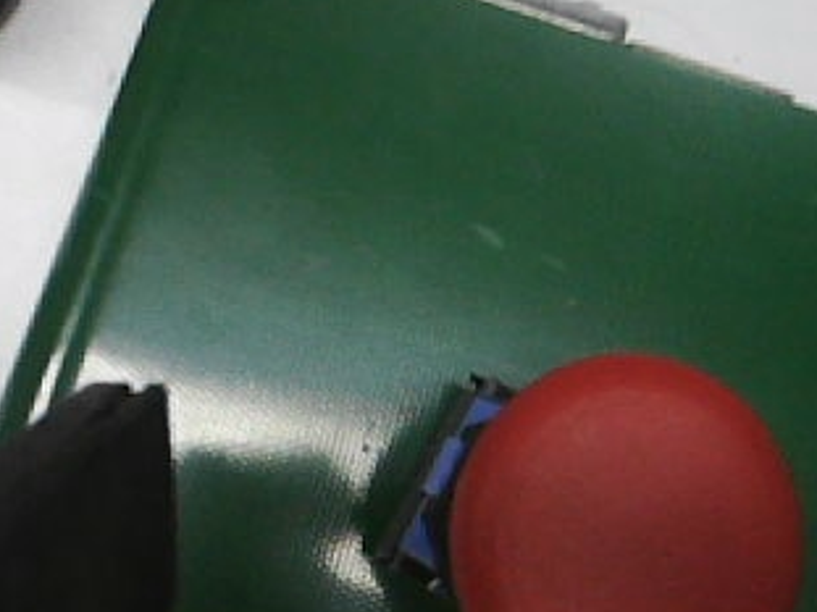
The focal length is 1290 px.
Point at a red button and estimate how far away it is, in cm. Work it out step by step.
Pixel: (626, 529)
Edge pixels: (450, 545), (802, 545)
Size in pixels = 802 - 450 = 352 px
Physical size: about 3.9 cm
Distance = focal length * physical size / size in pixels = 1290 * 3.9 / 352 = 14.3 cm
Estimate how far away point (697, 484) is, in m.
0.140
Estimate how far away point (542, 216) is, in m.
0.217
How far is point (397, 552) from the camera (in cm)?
18.3
